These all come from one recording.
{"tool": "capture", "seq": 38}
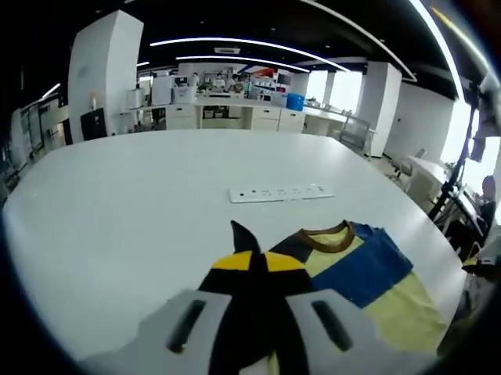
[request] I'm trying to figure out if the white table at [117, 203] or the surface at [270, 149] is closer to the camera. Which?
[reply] white table at [117, 203]
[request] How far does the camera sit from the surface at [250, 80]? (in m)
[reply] 4.48
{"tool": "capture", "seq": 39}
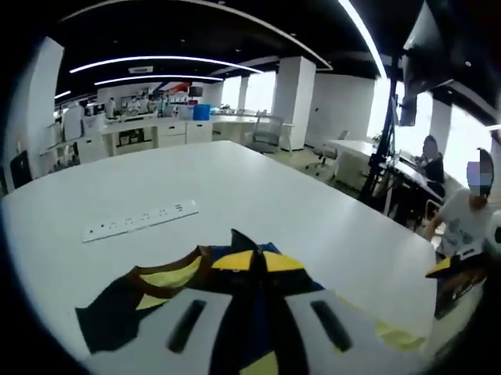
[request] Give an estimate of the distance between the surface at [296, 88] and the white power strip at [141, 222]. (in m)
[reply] 4.27
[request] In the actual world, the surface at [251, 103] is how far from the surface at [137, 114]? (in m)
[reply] 3.85
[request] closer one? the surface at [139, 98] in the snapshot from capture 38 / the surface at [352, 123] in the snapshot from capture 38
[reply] surface at [139, 98] in the snapshot from capture 38
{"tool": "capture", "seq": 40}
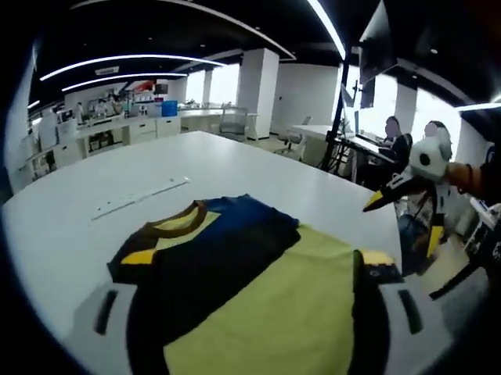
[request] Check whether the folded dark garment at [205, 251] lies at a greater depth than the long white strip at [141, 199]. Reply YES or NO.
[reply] NO
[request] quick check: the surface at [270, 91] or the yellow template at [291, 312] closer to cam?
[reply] yellow template at [291, 312]
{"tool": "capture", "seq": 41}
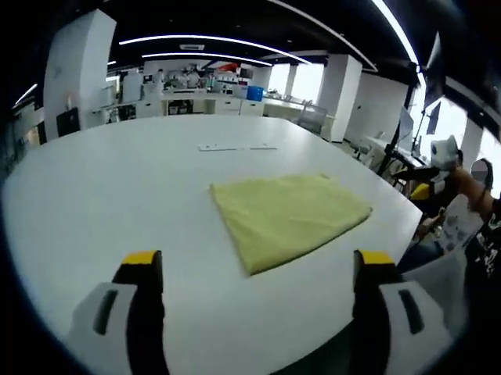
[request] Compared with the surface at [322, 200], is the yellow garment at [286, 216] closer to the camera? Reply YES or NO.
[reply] YES
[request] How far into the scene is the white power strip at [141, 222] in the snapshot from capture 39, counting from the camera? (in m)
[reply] 0.29
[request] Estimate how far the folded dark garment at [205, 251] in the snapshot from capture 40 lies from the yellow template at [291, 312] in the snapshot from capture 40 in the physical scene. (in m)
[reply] 0.16
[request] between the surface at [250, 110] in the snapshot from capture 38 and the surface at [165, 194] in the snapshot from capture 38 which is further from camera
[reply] surface at [250, 110] in the snapshot from capture 38
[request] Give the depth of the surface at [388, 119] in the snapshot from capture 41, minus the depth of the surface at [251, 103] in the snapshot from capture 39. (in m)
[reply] -2.17
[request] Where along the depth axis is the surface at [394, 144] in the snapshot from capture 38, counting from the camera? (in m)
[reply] 3.41
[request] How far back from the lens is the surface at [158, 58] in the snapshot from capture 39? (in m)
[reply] 2.91
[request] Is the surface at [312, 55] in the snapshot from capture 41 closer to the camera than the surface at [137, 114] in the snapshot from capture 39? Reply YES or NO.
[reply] NO
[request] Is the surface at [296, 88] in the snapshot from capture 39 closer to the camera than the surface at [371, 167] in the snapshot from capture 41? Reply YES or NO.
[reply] NO
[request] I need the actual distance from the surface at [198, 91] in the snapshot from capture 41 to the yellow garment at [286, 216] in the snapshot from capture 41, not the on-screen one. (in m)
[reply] 4.65
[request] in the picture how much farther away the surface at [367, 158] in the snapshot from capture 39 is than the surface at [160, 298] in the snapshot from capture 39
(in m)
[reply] 1.44
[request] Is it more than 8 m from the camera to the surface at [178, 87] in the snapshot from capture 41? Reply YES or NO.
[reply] NO
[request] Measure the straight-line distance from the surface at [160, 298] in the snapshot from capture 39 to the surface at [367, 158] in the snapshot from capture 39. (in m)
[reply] 2.07
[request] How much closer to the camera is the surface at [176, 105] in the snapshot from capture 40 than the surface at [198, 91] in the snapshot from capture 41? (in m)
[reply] 1.72
